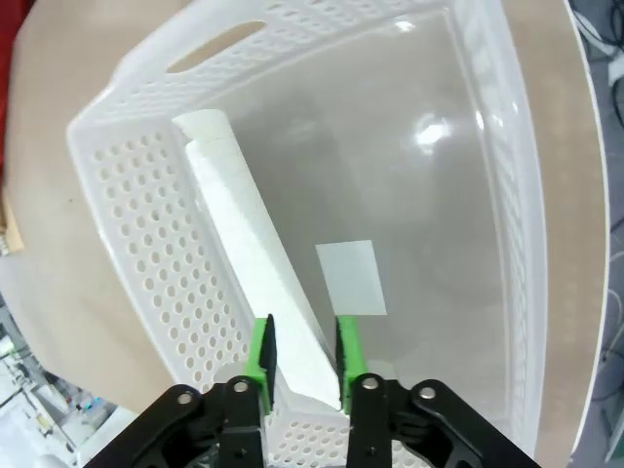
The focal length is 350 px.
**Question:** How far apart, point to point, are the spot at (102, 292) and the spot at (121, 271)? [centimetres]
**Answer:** Approx. 22.7cm.

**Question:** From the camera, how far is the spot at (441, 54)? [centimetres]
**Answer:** Approx. 14.2cm.

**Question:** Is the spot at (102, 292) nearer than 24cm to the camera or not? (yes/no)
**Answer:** No.

